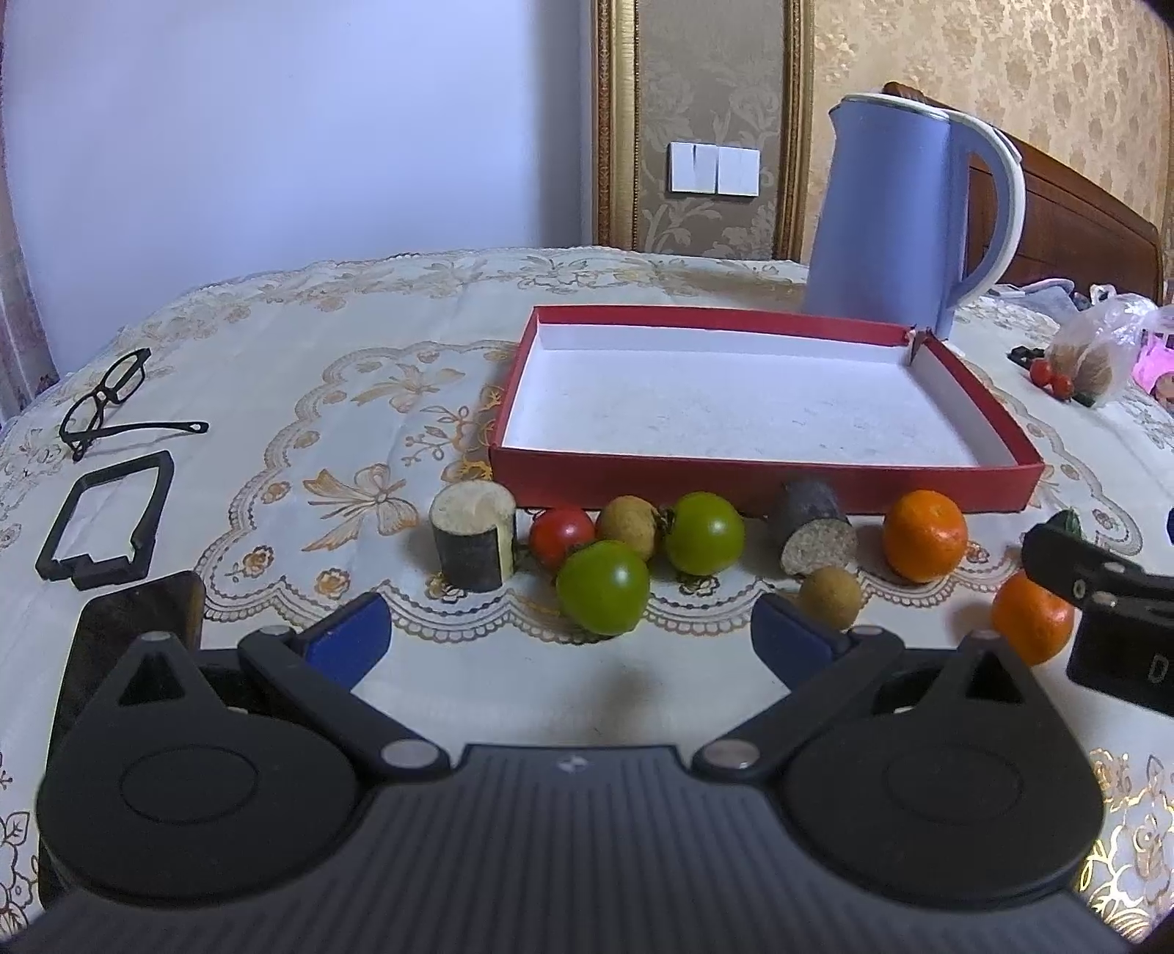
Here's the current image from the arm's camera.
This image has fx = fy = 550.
Give the position of the blue electric kettle in the camera frame (x right, y down, z forward), in meters.

(0.267, -0.190, 0.373)

